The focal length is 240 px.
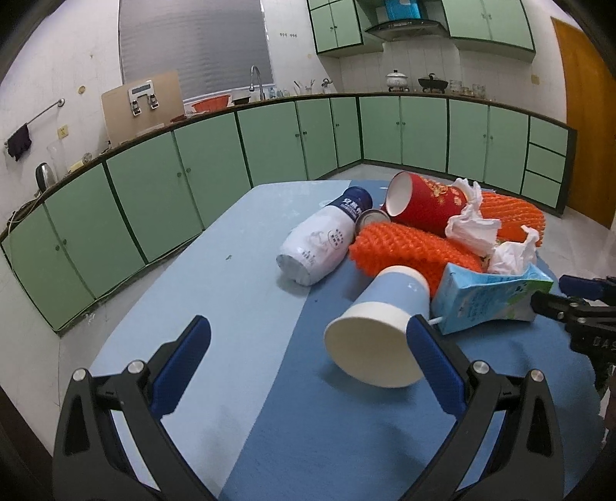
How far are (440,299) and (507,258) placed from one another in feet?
0.332

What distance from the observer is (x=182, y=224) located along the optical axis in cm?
132.6

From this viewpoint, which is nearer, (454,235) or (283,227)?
(454,235)

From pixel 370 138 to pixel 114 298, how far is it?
2609mm

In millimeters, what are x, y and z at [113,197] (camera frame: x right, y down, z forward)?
(-1082, -301, 941)

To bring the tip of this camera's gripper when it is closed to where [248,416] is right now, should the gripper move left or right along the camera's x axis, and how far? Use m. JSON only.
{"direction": "left", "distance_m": 0.045}

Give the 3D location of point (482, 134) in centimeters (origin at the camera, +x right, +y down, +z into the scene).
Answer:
(140.8, -95.8, 135.6)

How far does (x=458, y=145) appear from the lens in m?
1.580

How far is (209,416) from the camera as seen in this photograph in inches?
5.43

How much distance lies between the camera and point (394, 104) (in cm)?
179.0

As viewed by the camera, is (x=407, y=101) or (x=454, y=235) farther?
(x=407, y=101)

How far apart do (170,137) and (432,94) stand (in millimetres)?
2024

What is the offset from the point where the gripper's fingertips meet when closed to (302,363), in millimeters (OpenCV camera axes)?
(-5, 54, 44)

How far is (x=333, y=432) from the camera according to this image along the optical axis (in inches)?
4.90

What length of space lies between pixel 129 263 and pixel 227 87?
5.388 ft

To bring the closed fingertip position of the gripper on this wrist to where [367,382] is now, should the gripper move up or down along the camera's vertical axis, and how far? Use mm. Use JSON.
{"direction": "down", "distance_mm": 58}

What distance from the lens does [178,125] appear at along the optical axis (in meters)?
1.071

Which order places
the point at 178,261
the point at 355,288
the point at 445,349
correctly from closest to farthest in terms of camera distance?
1. the point at 445,349
2. the point at 355,288
3. the point at 178,261

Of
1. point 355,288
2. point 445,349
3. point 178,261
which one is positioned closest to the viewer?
point 445,349

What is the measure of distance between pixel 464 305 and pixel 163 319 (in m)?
0.304

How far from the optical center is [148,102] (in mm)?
1009

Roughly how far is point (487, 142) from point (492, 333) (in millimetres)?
2006

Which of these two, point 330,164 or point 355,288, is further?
point 330,164

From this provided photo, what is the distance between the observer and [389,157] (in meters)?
2.161

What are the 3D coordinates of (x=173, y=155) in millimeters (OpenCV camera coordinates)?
(-795, -562, 1125)

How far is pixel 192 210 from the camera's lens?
134.5 cm

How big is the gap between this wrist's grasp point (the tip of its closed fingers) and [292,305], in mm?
103
